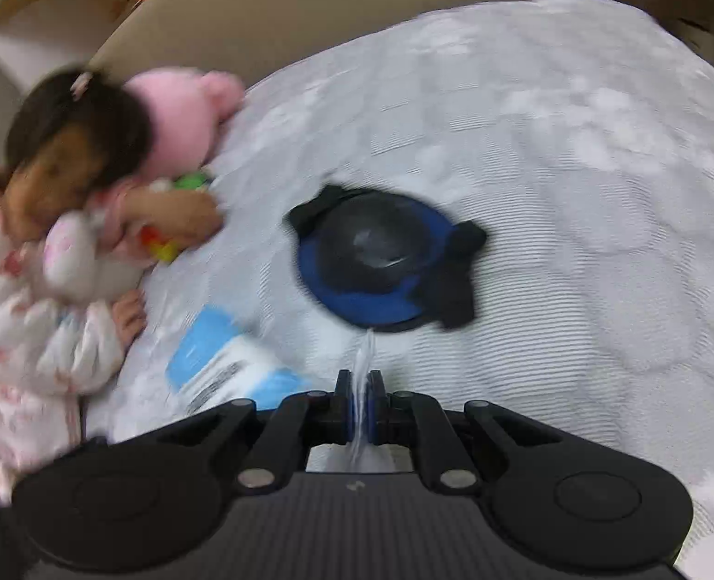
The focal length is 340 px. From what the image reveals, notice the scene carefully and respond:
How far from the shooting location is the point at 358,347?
19.8 centimetres

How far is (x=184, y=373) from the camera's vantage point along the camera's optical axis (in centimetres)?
18.4

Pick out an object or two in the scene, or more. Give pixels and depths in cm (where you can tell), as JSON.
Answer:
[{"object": "thin tissue", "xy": [363, 356]}, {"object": "pink plush toy", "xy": [186, 110], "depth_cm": 38.6}, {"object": "child", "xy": [70, 180]}]

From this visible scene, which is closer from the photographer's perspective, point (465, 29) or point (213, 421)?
point (213, 421)

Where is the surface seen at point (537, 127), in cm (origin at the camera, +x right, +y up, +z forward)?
(14.3, 13.0, 22.4)

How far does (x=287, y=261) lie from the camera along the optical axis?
26.5 cm

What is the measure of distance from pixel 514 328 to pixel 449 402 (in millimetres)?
51

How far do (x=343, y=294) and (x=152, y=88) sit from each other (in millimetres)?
410

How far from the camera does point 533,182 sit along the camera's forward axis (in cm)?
20.3

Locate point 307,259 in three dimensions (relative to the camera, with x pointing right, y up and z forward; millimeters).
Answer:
(-35, 21, 239)

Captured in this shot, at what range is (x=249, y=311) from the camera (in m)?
0.258

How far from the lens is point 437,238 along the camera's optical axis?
0.196 metres

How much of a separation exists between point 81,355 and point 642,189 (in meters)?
0.483

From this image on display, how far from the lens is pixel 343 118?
1.131ft

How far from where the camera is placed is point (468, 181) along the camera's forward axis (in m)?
0.226

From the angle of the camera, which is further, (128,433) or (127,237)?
(127,237)

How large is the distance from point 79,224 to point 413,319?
1.184 ft

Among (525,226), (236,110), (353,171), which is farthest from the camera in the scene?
(236,110)
